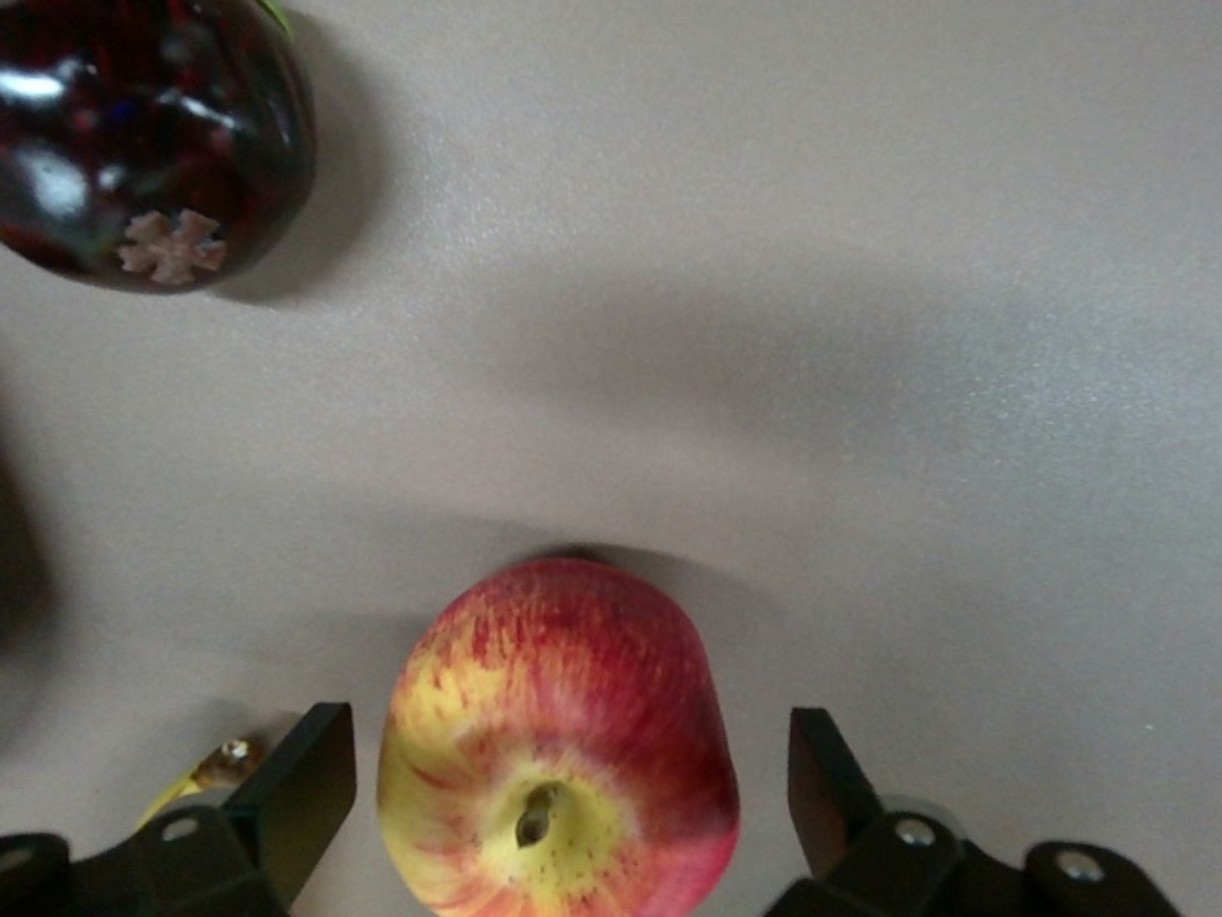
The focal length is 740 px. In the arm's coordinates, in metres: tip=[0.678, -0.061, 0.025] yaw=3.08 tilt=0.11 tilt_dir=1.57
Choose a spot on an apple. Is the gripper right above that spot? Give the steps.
Apple: pixel (558, 782)
Where the gripper would land: (570, 746)
Gap right in the picture ≈ 0.000 m
Gap up in the picture ≈ 0.015 m (measured parallel to the ground, though from here the point appears below the landing spot)
Picture right, in the arm's axes = (cos(yaw), sin(yaw)) = (cos(3.08), sin(3.08)) = (-0.998, 0.062)
Picture up, in the arm's axes = (-sin(yaw), cos(yaw)) = (-0.062, -0.998)
Move = gap right × picture right + gap up × picture up = 0.000 × (-0.998, 0.062) + 0.015 × (-0.062, -0.998) = (-0.001, -0.015) m
Goal = tip + move = (0.678, -0.061) + (-0.001, -0.015) = (0.677, -0.076) m
Distance to move = √((-0.001)² + (-0.015)²) = 0.015 m
Lined up (within 0.02 m)? 0.015 < 0.02, so yes
